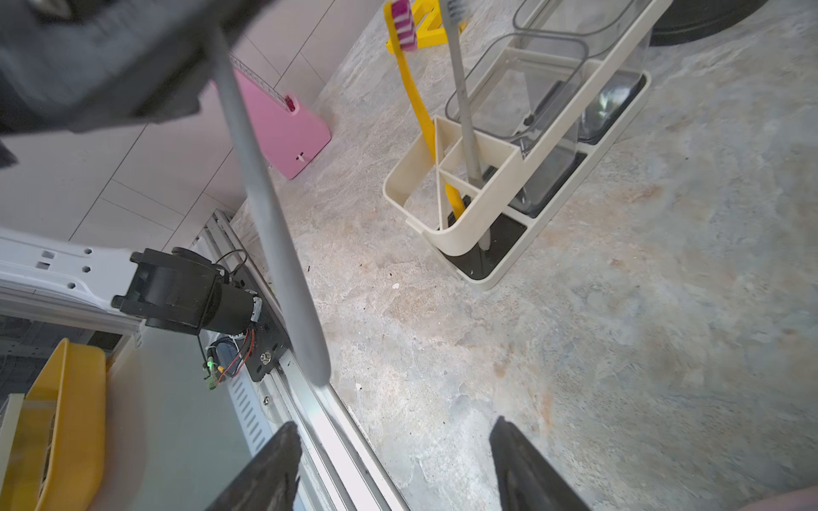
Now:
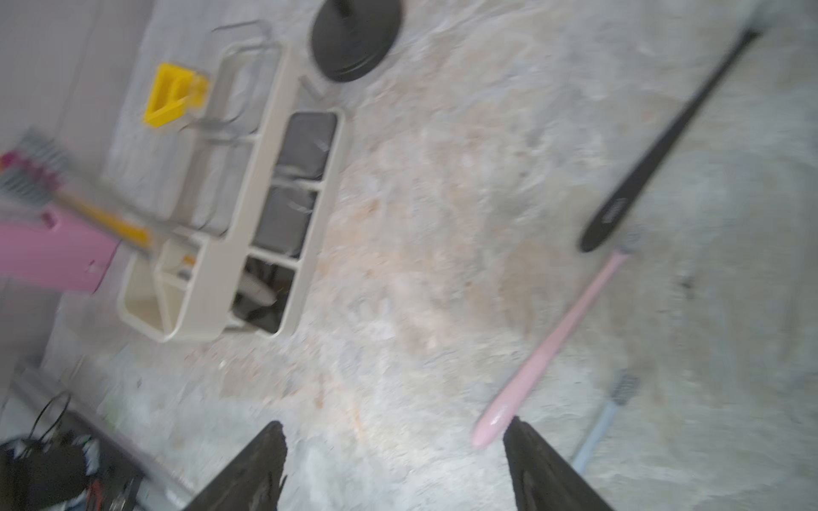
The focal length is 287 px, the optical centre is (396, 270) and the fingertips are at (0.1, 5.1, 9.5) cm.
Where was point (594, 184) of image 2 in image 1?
out of view
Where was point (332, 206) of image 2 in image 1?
[587, 177]
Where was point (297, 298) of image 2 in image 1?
[512, 256]
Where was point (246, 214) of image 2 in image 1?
[547, 142]
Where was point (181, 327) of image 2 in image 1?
[456, 227]
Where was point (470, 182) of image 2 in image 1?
out of view
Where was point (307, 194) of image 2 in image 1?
[575, 153]
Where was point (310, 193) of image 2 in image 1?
[576, 153]
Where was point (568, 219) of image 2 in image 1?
out of view
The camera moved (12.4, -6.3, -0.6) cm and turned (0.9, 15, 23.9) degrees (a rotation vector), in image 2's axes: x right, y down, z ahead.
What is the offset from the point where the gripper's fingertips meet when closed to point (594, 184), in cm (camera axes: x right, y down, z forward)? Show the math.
In image 1: out of view, so can't triangulate
Estimated depth ≈ 21.5 cm
Right of the camera ≈ 14.9 cm
Down from the camera ≈ -6.1 cm
From the fingertips = (right, down, depth) - fingertips = (14.9, -6.1, 21.5) - (0.1, 5.1, 9.5) = (14.8, -11.2, 12.0) cm
If I closed now, would that point be between the fingertips? no
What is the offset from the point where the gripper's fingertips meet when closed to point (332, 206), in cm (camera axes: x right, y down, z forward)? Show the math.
In image 1: (587, 177)
Lens distortion: small
With the camera's turn undone = (587, 177) rotated by (-0.9, -15, -23.9) degrees = (449, 144)
Disparity in x = 449 - 332 = 117 px
Pixels from centre = 449 - 396 = 53 px
Depth = (focal length * move right - pixels from centre * move ahead) / disparity = (287 * 12.4 - 53 * (-0.6)) / 117 = (3558.8 - (-31.8)) / 117 = 3590.6 / 117 = 30.7 cm
Right of the camera ≈ -6.8 cm
Down from the camera ≈ -6.4 cm
From the fingertips = (right, down, depth) - fingertips = (-6.8, -6.4, 30.7) - (0.1, 5.1, 9.5) = (-6.9, -11.5, 21.2) cm
If I closed now, would that point be between the fingertips? no
